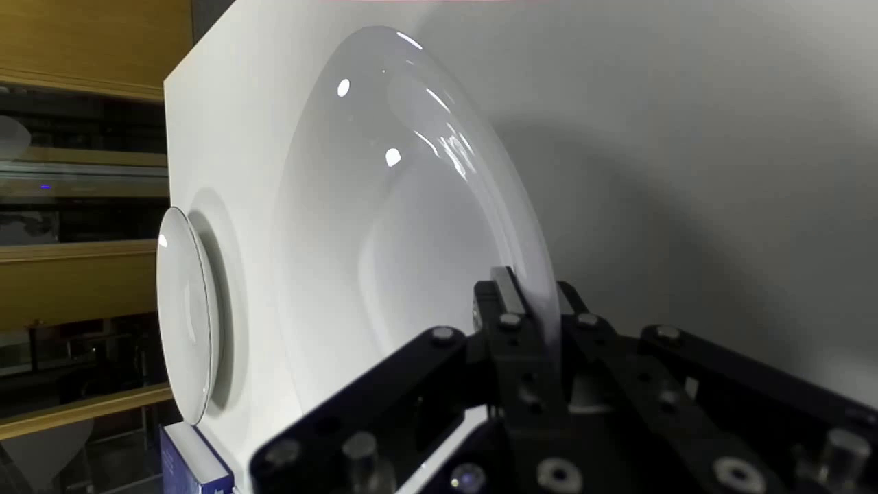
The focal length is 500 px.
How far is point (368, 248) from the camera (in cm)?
26.8
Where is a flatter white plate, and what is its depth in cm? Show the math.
Position in the image: (184, 276)
Endpoints: (178, 208), (198, 422)
Apparent size = sqrt((198 - 178)^2 + (422 - 208)^2) = 215 px
Physical size ≈ 22.3 cm
Depth = focal length * physical size / apparent size = 500 * 22.3 / 215 = 51.9 cm
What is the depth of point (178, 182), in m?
0.622
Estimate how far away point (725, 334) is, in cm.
14.7
